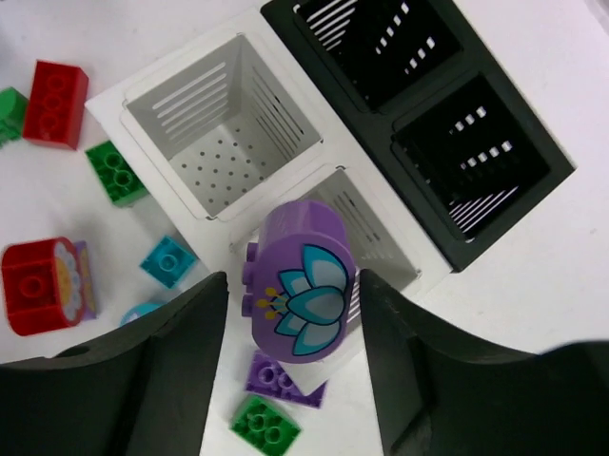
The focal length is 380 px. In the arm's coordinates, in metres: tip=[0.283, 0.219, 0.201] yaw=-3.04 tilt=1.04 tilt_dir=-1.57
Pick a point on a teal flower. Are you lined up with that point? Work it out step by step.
Teal flower: pixel (300, 275)
Going straight down, the gripper lands at: (293, 279)
Offset right in the image: about 0.002 m
Offset up in the image: about 0.001 m
Image right, in the arm's axes = (cos(yaw), sin(yaw)) = (cos(-3.04), sin(-3.04)) = (-0.995, -0.101)
Image up, in the arm's axes = (-sin(yaw), cos(yaw)) = (0.101, -0.995)
Move = offset right * image right + offset up * image up = 0.002 * (-0.995, -0.101) + 0.001 * (0.101, -0.995) = (-0.002, -0.001) m
New position = tip + move = (0.283, 0.219) + (-0.002, -0.001) = (0.281, 0.218) m
Distance to move = sqrt((-0.002)^2 + (-0.001)^2) = 0.002 m
Lined up (within 0.02 m)? 0.002 < 0.02, so yes
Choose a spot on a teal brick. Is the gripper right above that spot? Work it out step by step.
Teal brick: pixel (168, 261)
Going straight down, the gripper lands at: (293, 279)
Offset right in the image: about -0.077 m
Offset up in the image: about 0.018 m
Image right, in the arm's axes = (cos(yaw), sin(yaw)) = (cos(-3.04), sin(-3.04)) = (-0.995, -0.101)
Image up, in the arm's axes = (-sin(yaw), cos(yaw)) = (0.101, -0.995)
Move = offset right * image right + offset up * image up = -0.077 * (-0.995, -0.101) + 0.018 * (0.101, -0.995) = (0.078, -0.010) m
New position = tip + move = (0.283, 0.219) + (0.078, -0.010) = (0.361, 0.209) m
Distance to move = sqrt(0.078^2 + (-0.010)^2) = 0.079 m
Lined up (within 0.02 m)? 0.079 >= 0.02, so no
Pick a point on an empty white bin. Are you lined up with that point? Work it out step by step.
Empty white bin: pixel (205, 95)
Going straight down, the gripper lands at: (293, 279)
Offset right in the image: about -0.045 m
Offset up in the image: about 0.119 m
Image right, in the arm's axes = (cos(yaw), sin(yaw)) = (cos(-3.04), sin(-3.04)) = (-0.995, -0.101)
Image up, in the arm's axes = (-sin(yaw), cos(yaw)) = (0.101, -0.995)
Move = offset right * image right + offset up * image up = -0.045 * (-0.995, -0.101) + 0.119 * (0.101, -0.995) = (0.057, -0.114) m
New position = tip + move = (0.283, 0.219) + (0.057, -0.114) = (0.340, 0.105) m
Distance to move = sqrt(0.057^2 + (-0.114)^2) = 0.127 m
Lined up (within 0.02 m)? 0.127 >= 0.02, so no
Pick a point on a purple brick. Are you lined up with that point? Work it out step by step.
Purple brick: pixel (276, 380)
Going straight down, the gripper lands at: (293, 279)
Offset right in the image: about 0.008 m, ignoring height (the point only appears left of the landing spot because of the viewpoint)
Offset up in the image: about -0.075 m
Image right, in the arm's axes = (cos(yaw), sin(yaw)) = (cos(-3.04), sin(-3.04)) = (-0.995, -0.101)
Image up, in the arm's axes = (-sin(yaw), cos(yaw)) = (0.101, -0.995)
Move = offset right * image right + offset up * image up = 0.008 * (-0.995, -0.101) + (-0.075) * (0.101, -0.995) = (-0.016, 0.074) m
New position = tip + move = (0.283, 0.219) + (-0.016, 0.074) = (0.267, 0.293) m
Distance to move = sqrt((-0.016)^2 + 0.074^2) = 0.076 m
Lined up (within 0.02 m)? 0.076 >= 0.02, so no
